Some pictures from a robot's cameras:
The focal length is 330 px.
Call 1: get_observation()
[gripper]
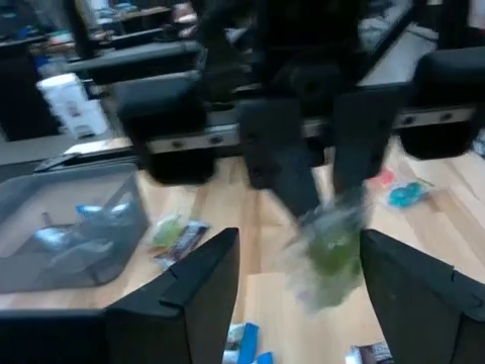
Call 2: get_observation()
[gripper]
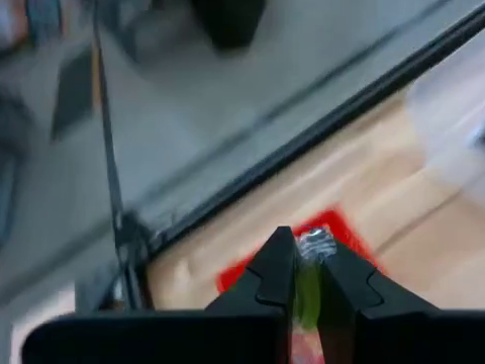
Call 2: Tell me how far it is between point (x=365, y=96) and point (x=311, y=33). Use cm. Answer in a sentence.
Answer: I'd say 186.2 cm.
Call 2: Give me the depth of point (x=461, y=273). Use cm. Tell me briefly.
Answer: Around 23.2 cm.
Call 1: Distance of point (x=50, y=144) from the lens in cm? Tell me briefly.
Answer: About 363.2 cm.
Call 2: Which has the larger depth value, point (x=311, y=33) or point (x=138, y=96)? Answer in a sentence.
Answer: That's point (x=138, y=96).
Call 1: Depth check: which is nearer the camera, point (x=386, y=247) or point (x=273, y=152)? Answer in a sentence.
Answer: Point (x=386, y=247) sits closer.
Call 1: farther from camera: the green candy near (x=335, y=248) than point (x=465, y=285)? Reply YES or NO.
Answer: YES
